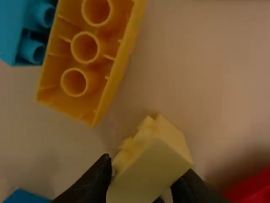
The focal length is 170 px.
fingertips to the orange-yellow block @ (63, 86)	6 centimetres
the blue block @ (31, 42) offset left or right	Left 5 centimetres
